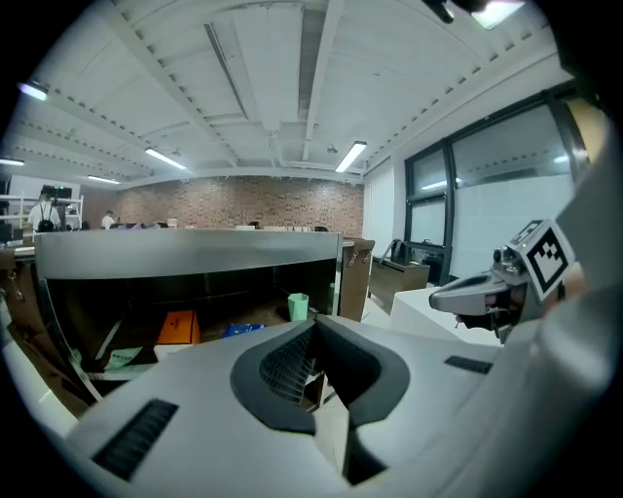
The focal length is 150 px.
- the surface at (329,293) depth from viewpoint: 49.4 centimeters
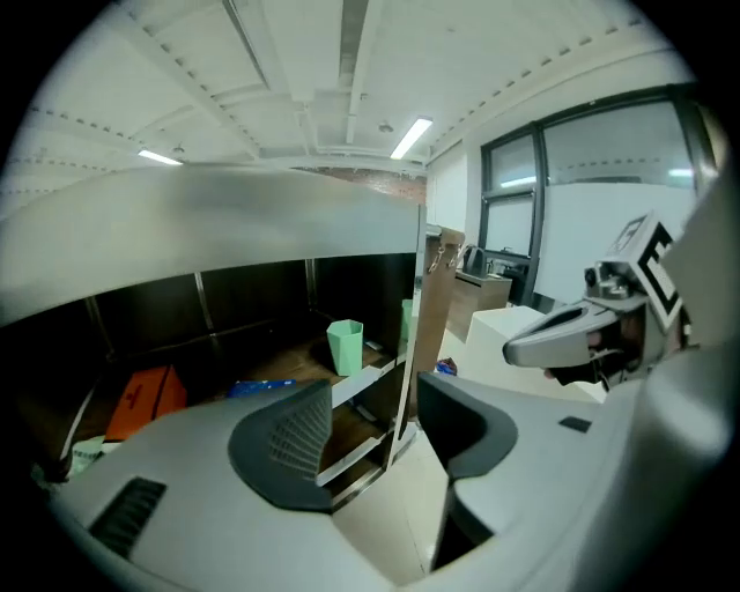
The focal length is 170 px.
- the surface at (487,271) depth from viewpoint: 188.1 centimeters
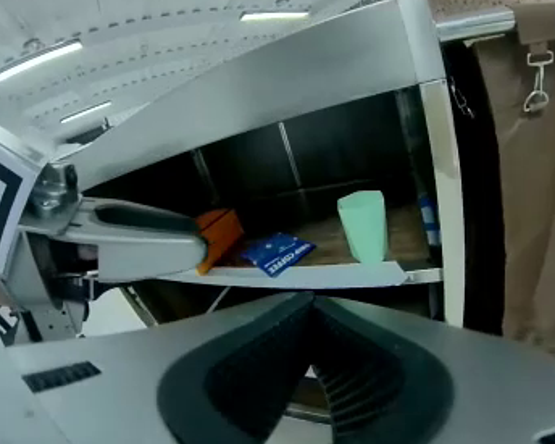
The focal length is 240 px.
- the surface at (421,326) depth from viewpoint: 7.6 centimeters
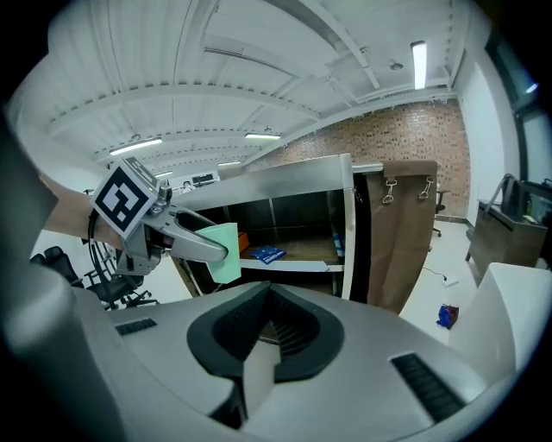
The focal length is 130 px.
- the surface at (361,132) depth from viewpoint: 246.3 centimeters
